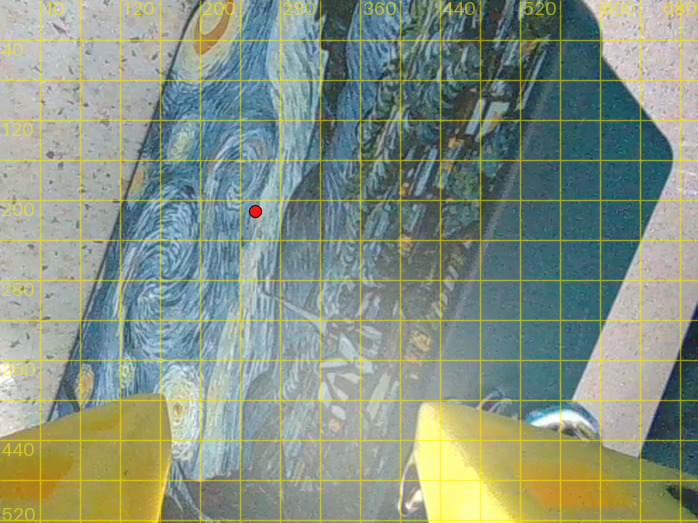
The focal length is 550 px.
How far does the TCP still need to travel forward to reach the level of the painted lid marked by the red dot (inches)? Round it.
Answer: ~2 inches
